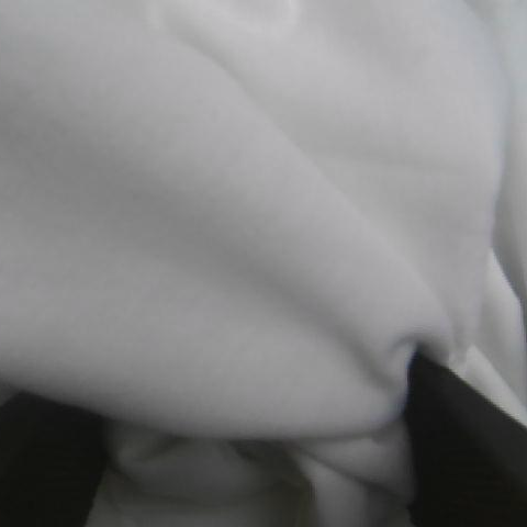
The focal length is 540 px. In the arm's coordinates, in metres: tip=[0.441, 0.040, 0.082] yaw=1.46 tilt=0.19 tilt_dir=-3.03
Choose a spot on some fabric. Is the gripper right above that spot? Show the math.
Fabric: pixel (194, 220)
Going straight down, the gripper lands at: (251, 380)
Gap right in the image ≈ -0.008 m
Gap up in the image ≈ 0.041 m
Image right, in the arm's axes = (cos(yaw), sin(yaw)) = (cos(1.46), sin(1.46)) = (0.111, 0.994)
Image up, in the arm's axes = (-sin(yaw), cos(yaw)) = (-0.994, 0.111)
Move = gap right × image right + gap up × image up = -0.008 × (0.111, 0.994) + 0.041 × (-0.994, 0.111) = (-0.042, -0.003) m
New position = tip + move = (0.441, 0.040) + (-0.042, -0.003) = (0.399, 0.037) m
Distance to move = √((-0.042)² + (-0.003)²) = 0.042 m
Lined up (within 0.02 m)? 0.042 ≥ 0.02, so no
